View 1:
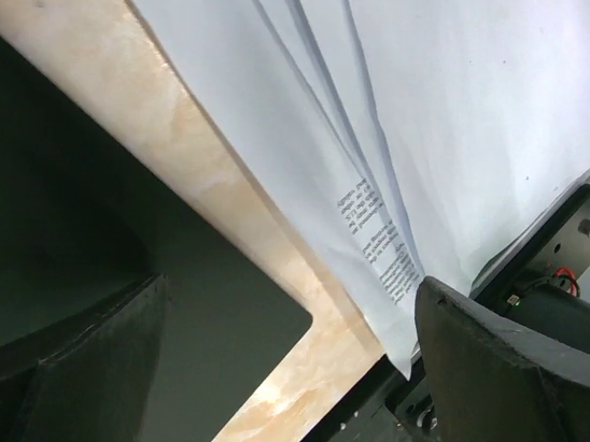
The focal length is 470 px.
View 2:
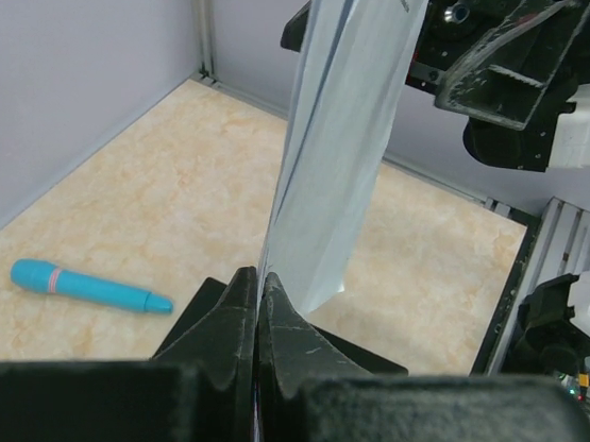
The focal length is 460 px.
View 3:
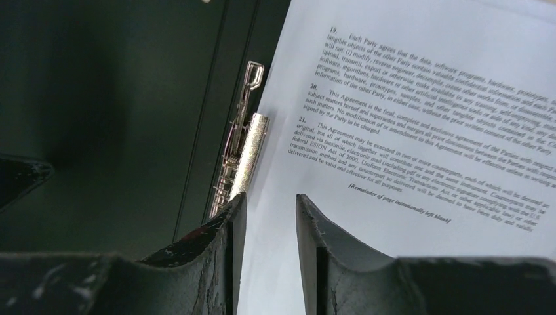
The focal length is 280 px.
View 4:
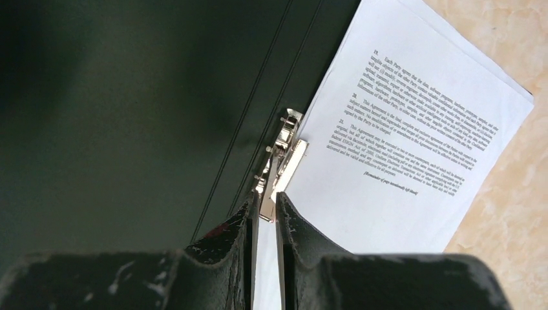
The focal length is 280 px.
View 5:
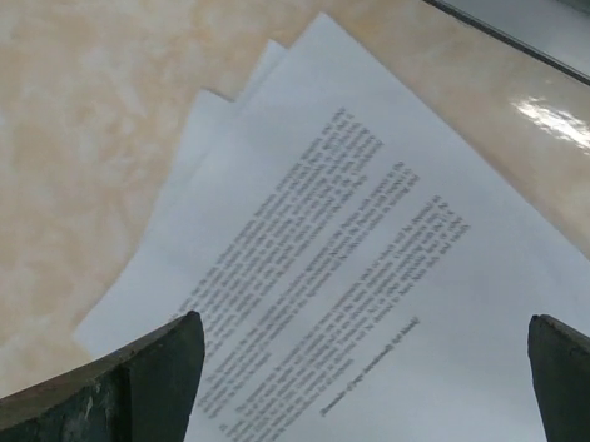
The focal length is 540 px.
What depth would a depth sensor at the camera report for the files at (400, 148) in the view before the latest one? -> I'd estimate 0.243 metres.
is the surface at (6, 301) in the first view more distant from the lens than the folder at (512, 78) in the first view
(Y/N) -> N
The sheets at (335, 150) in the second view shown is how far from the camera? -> About 0.180 metres.
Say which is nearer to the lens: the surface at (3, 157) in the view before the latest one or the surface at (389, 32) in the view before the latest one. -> It's the surface at (3, 157) in the view before the latest one.
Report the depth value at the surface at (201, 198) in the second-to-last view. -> Around 0.211 metres.
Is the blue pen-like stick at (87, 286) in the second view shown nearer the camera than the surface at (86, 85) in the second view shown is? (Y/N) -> Y
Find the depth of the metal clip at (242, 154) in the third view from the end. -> 0.182 metres.
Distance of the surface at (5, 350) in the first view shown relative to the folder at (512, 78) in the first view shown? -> Approximately 0.233 metres.
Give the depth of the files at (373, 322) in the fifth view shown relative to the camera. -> Looks like 0.247 metres.
